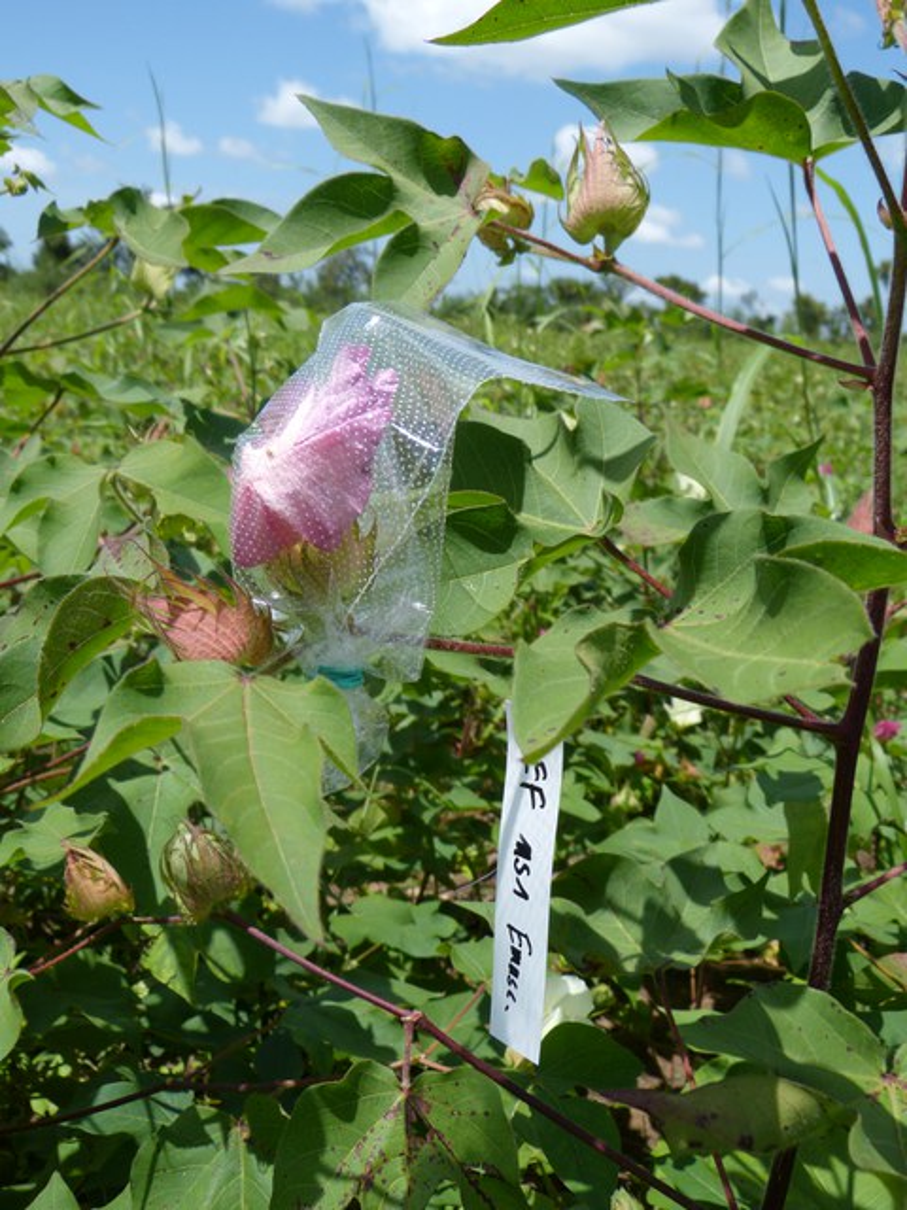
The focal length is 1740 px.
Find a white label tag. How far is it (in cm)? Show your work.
Location: (522, 895)
Opposite edges: (507, 709), (514, 1050)
Size in pixels = √((514 - 507)² + (1050 - 709)²) = 341 px
Actual size ≈ 10.2 cm
Distance from the camera = focal length × actual size / size in pixels = 1740 × 10.2 / 341 = 52.0 cm
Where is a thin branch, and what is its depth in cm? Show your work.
Location: (690, 305)
Opposite edges: (494, 222), (872, 377)
Size in pixels = √((872 - 494)² + (377 - 222)²) = 409 px
Actual size ≈ 12.8 cm
Distance from the camera = focal length × actual size / size in pixels = 1740 × 12.8 / 409 = 54.5 cm
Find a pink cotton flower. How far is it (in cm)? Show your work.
Location: (310, 460)
Opposite edges: (244, 566), (371, 350)
Size in pixels = √((371 - 244)² + (566 - 350)²) = 251 px
Actual size ≈ 6.9 cm
Distance from the camera = focal length × actual size / size in pixels = 1740 × 6.9 / 251 = 47.8 cm
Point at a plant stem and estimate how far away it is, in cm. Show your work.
Location: (664, 691)
Opposite edges: (429, 638), (838, 728)
Size in pixels = √((838 - 429)² + (728 - 638)²) = 419 px
Actual size ≈ 12.4 cm
Distance from the camera = focal length × actual size / size in pixels = 1740 × 12.4 / 419 = 51.5 cm
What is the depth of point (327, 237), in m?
0.541
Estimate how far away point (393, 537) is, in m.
0.504
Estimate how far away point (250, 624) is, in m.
0.494
